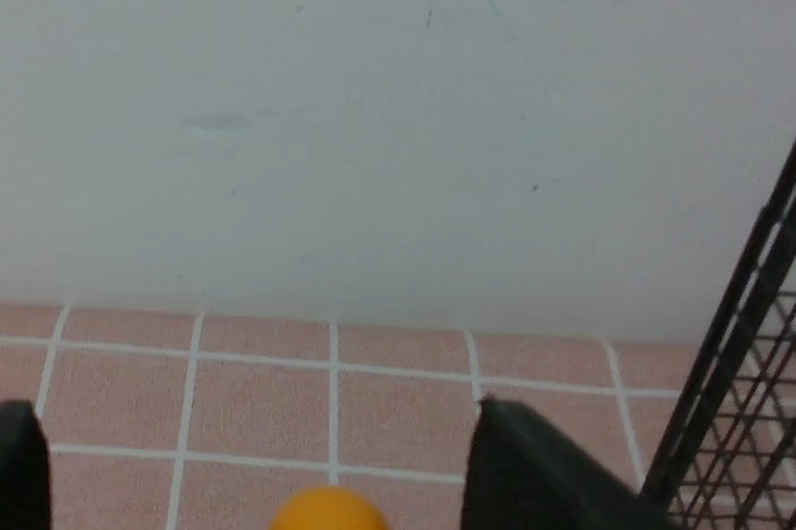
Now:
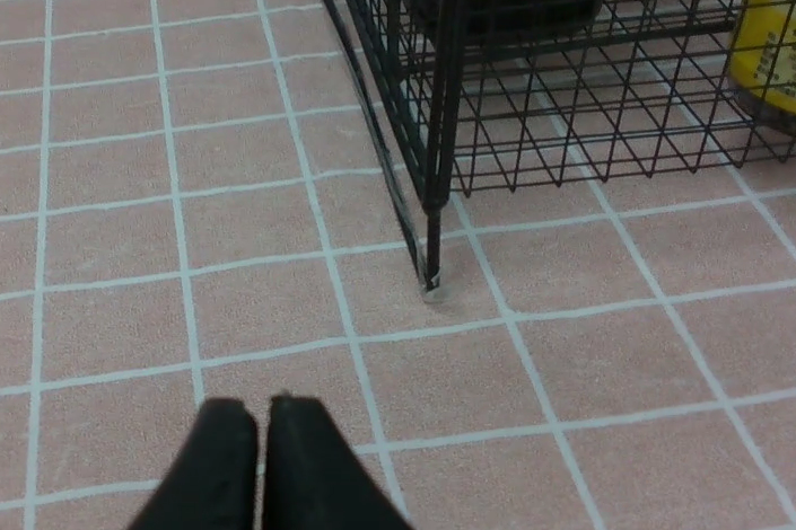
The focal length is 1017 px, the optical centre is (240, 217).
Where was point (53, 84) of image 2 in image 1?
out of view
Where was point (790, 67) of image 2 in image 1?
out of view
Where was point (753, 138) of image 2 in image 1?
out of view
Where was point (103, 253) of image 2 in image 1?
out of view
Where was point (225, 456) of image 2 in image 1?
on the gripper
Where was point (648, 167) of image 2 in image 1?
out of view
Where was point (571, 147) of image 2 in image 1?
out of view
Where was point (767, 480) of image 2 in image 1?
out of view
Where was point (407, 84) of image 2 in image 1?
out of view
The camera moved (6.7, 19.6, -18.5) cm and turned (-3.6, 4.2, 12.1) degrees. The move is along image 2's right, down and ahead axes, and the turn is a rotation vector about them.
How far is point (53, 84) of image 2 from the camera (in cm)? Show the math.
In image 1: out of view, so can't triangulate
Depth ≈ 42.9 cm
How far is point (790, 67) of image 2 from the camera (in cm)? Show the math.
In image 1: out of view, so can't triangulate
Depth ≈ 34.4 cm
